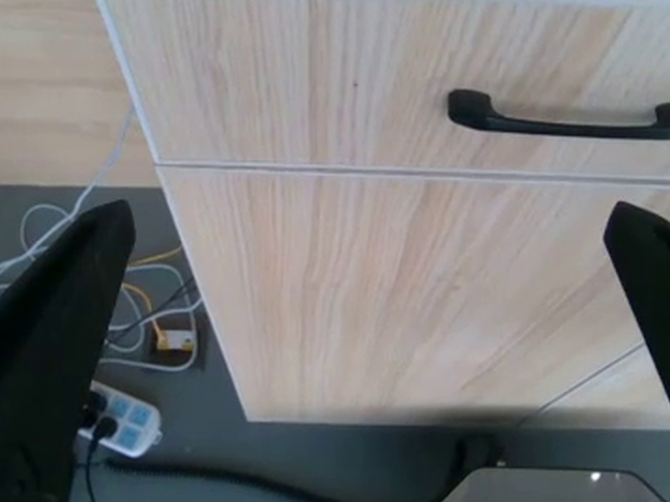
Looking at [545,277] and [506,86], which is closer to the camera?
[506,86]

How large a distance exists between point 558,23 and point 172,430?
3.003ft

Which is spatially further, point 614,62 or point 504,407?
point 504,407

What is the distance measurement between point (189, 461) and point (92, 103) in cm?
59.2

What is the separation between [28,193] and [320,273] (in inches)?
34.59

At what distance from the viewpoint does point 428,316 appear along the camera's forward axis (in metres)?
0.575

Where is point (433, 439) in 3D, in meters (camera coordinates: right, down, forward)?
(0.167, 0.315, 1.035)

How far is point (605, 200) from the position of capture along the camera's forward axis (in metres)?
0.396

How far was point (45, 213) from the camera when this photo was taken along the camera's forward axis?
1.141 meters

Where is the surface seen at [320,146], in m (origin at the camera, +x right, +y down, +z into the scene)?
(-0.008, -0.058, 0.344)

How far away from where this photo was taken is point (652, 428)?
1032 mm

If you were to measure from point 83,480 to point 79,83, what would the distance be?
619 mm

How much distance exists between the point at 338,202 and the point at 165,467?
2.462ft

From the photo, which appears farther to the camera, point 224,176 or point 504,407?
point 504,407

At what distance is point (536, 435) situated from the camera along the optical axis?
3.433 feet

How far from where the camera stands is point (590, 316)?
574mm

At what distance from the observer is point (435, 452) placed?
40.40 inches

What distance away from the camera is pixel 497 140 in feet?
1.120

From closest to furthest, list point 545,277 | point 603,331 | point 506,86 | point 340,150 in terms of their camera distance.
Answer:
point 506,86, point 340,150, point 545,277, point 603,331

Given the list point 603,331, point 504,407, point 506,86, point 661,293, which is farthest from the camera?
point 504,407

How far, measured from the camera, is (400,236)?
43.7 centimetres

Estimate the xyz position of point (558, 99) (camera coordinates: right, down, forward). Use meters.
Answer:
(0.114, -0.076, 0.311)

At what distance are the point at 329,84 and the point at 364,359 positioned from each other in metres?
0.444
